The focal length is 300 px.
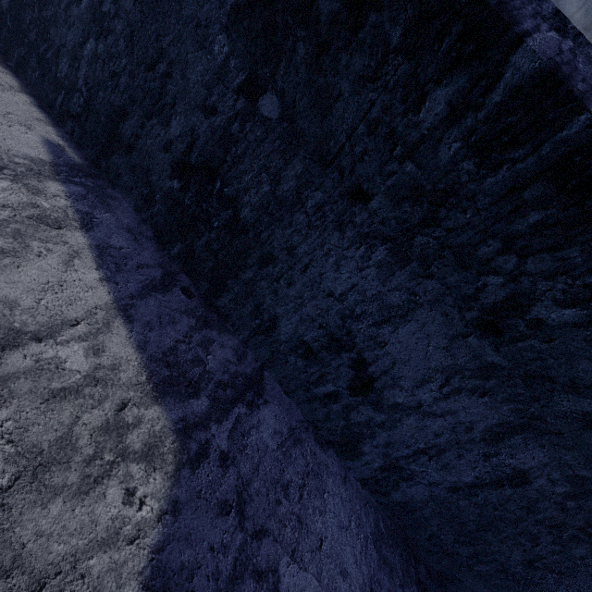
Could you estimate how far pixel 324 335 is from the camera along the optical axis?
10.2ft

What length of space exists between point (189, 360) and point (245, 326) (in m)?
0.81

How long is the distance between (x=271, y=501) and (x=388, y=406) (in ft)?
4.70

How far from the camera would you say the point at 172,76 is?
2.90 metres

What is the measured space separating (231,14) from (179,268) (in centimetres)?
238

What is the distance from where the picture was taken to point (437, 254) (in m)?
2.38

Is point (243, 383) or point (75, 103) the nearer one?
point (243, 383)

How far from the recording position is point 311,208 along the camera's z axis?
279 centimetres

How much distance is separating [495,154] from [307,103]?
1.46m

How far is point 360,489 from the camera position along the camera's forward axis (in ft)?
11.0

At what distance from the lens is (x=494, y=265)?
2.11m

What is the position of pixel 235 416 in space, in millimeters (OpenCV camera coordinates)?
(-557, 1110, 2723)

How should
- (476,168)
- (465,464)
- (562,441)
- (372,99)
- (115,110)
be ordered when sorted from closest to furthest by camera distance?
(476,168), (372,99), (562,441), (465,464), (115,110)

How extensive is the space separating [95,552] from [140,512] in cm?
26

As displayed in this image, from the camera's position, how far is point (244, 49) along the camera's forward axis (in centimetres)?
254

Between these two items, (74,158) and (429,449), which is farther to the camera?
(74,158)

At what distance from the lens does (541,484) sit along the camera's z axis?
276cm

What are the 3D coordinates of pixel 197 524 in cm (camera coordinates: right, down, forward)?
(-65, 151, 196)

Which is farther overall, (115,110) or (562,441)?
(115,110)

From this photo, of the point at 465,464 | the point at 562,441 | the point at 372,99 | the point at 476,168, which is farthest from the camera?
the point at 465,464

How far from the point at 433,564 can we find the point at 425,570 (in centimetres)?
15

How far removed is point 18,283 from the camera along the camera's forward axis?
207 centimetres

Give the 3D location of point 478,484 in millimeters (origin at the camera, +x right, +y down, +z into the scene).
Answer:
(1831, 1887, 2967)
